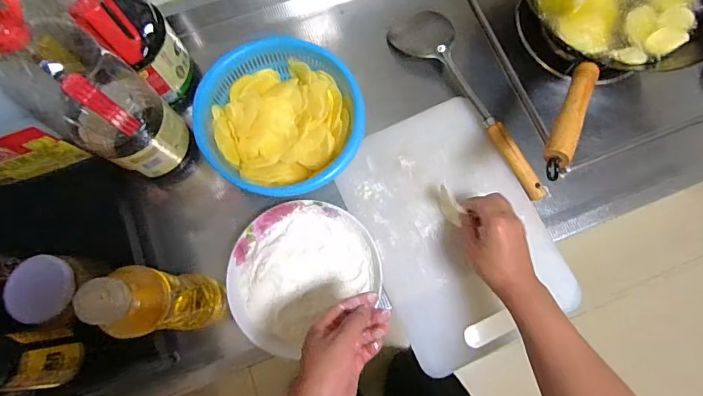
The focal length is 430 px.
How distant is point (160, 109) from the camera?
537mm

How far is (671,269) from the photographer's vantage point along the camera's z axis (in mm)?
1495

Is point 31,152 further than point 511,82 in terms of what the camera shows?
No

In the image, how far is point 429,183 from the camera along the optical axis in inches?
24.33

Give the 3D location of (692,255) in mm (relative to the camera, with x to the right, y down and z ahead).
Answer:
(1173, 198, 1441)

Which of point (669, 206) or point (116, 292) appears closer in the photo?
point (116, 292)

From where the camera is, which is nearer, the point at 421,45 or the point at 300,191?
the point at 300,191

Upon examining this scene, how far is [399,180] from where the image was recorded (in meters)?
0.62

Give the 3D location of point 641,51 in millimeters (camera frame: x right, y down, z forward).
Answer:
(401, -203, 571)

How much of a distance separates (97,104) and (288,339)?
348mm

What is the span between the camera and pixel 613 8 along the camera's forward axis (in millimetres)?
589

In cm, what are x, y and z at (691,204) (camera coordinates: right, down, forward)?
(114.8, 2.0, 141.0)

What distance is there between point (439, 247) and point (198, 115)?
0.37m

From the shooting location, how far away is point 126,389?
556mm

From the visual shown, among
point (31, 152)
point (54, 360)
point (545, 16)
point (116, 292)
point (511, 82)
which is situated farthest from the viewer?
point (511, 82)

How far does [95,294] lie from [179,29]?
53.7cm

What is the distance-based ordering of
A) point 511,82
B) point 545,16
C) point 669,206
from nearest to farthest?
1. point 545,16
2. point 511,82
3. point 669,206

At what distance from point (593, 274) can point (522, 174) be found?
1.27 meters

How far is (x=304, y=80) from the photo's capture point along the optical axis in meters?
0.61

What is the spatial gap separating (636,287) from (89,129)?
1.78 m

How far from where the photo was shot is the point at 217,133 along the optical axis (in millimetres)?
578

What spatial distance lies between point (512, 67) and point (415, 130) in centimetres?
19.4

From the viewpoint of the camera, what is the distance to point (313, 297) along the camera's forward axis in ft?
1.89
